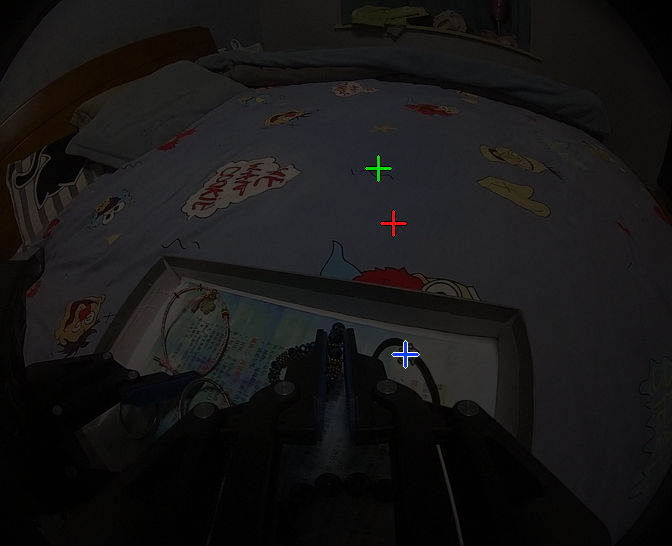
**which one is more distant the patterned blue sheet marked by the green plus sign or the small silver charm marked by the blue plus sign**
the patterned blue sheet

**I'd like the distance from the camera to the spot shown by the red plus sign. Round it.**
24 cm

